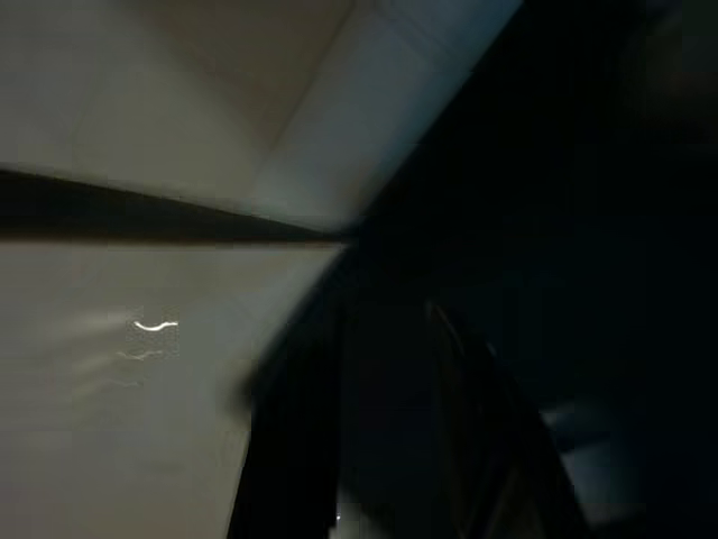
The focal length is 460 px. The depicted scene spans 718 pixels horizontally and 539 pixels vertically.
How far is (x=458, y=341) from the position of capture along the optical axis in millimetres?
93

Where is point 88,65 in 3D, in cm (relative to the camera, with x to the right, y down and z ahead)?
(-49.1, -36.1, 81.1)

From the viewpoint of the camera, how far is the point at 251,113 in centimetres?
85.4

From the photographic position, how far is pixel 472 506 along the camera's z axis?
3.00 inches

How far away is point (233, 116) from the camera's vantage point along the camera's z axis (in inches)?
33.65

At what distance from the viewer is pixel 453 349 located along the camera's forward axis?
0.09m

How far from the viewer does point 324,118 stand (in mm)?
842

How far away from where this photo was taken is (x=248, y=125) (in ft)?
2.81

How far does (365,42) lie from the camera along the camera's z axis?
818 mm

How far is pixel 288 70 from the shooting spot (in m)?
0.83
